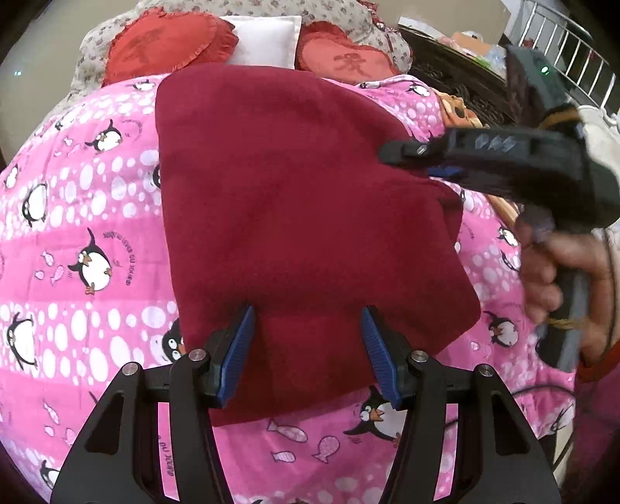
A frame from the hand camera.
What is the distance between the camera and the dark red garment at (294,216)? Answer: 13.5 centimetres
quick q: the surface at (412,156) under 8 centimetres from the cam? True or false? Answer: False
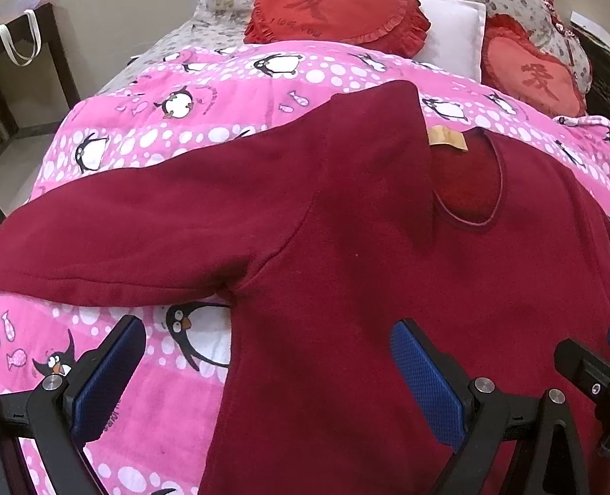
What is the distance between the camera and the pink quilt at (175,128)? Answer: 24.9 centimetres
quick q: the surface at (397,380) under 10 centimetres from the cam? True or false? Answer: False
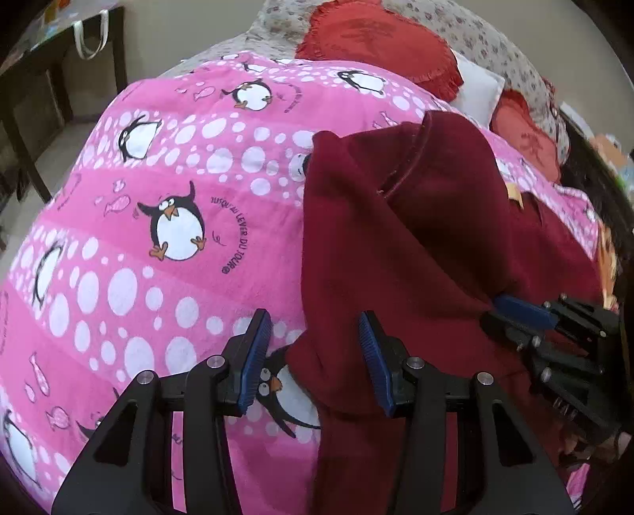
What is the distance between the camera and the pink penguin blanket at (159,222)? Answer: 12.2 centimetres
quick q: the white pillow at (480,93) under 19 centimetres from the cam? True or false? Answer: False
